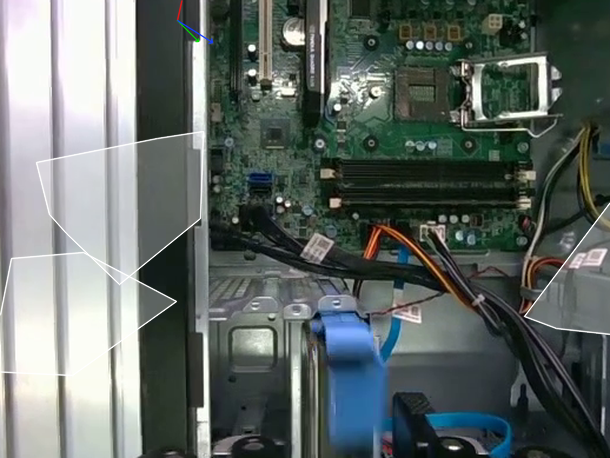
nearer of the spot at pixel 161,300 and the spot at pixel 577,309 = the spot at pixel 161,300
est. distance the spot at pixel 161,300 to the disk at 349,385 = 82 mm
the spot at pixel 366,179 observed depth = 341 mm
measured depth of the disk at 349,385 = 184 mm
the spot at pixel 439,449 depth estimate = 108 mm
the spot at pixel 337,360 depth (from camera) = 185 mm
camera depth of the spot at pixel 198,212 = 193 mm
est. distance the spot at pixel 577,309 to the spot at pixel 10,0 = 457 mm
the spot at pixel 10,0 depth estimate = 351 mm
